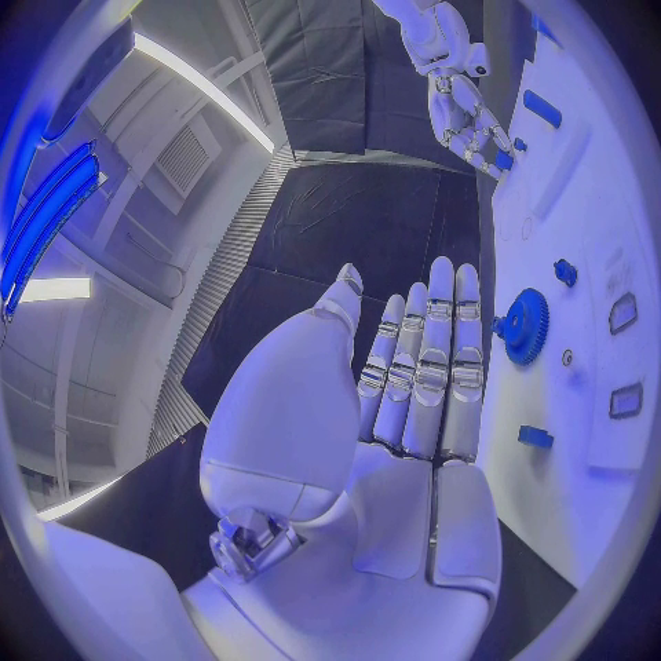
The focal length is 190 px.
Of the spot at pixel (384, 227) and the spot at pixel (243, 229), the one in front from the camera's view is the spot at pixel (384, 227).
The nearer to the camera, of the spot at pixel (413, 190) and the spot at pixel (400, 281), is the spot at pixel (400, 281).
Comparing how far the spot at pixel (386, 229) and the spot at pixel (328, 139) are from the camera, the farther is the spot at pixel (328, 139).
The camera sees the spot at pixel (430, 215) at a depth of 77.8 centimeters.
A string stretched from the spot at pixel (243, 229) to the spot at pixel (386, 229) would measure 101.2 centimeters.
The segment joining the spot at pixel (400, 281) and the spot at pixel (384, 227) has a length of 25.4 centimeters.
The spot at pixel (413, 190) lies at a distance from the spot at pixel (328, 139) of about 66.8 centimeters.
